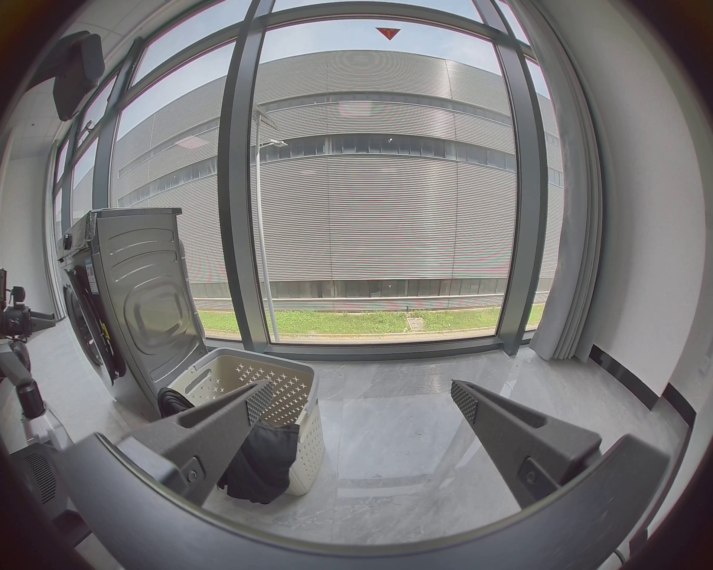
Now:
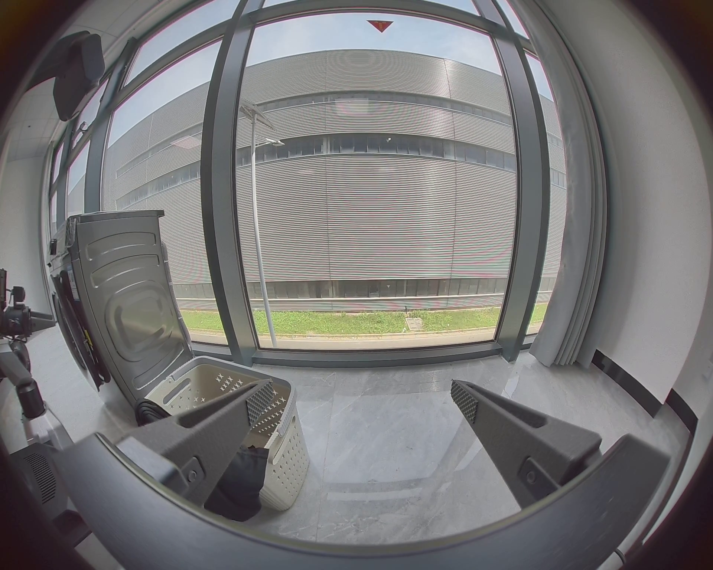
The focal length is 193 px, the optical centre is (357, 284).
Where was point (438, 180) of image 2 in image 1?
[438, 182]
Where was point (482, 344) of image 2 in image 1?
[484, 339]
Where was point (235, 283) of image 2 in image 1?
[249, 281]
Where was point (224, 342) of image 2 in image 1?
[237, 338]
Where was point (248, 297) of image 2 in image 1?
[260, 294]
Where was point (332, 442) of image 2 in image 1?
[345, 429]
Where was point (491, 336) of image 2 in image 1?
[492, 333]
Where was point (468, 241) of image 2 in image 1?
[470, 241]
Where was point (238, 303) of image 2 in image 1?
[252, 300]
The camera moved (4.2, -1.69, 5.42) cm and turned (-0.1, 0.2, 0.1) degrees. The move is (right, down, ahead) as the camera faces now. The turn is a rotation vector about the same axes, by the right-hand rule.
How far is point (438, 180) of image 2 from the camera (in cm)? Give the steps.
In image 1: (438, 182)
Lens distortion: too large to triangulate
Estimated depth ~ 76.7 cm
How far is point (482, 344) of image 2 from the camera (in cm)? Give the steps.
In image 1: (484, 339)
Lens distortion: too large to triangulate
Estimated depth ~ 100.5 cm
